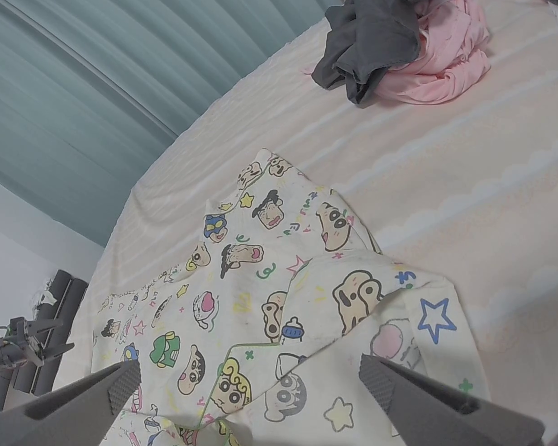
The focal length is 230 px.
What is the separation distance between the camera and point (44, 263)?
4.992 feet

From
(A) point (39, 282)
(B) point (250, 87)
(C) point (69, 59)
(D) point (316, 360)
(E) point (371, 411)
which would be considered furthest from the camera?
(A) point (39, 282)

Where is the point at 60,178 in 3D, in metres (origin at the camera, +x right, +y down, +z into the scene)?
(-1.815, -0.430, 1.460)

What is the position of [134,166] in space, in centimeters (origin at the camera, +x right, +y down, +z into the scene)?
(-110.7, -46.2, 159.4)

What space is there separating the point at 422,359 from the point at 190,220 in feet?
1.367

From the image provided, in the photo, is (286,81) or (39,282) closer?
(286,81)

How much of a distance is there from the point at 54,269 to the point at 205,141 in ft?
7.145

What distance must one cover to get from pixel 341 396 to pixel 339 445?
0.032m

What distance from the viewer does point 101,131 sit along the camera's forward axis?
1.331 metres

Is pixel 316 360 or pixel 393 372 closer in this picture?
pixel 393 372

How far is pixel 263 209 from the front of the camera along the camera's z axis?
0.288 metres

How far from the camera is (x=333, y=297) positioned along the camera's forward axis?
164mm

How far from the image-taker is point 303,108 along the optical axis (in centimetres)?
40.3

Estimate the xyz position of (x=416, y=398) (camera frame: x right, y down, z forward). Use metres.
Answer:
(0.043, 0.050, 0.055)

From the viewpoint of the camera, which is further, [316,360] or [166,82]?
[166,82]

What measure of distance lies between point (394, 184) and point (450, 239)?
73mm

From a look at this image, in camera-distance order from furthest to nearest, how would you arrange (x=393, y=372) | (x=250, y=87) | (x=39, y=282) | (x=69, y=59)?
(x=39, y=282) > (x=69, y=59) > (x=250, y=87) > (x=393, y=372)

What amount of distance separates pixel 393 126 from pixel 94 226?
100.13 inches

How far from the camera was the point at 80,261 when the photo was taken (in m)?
1.819

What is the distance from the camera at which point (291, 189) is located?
0.279 meters

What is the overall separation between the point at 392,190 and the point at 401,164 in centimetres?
3.1

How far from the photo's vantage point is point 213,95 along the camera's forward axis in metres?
1.359

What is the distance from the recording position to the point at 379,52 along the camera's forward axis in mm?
213
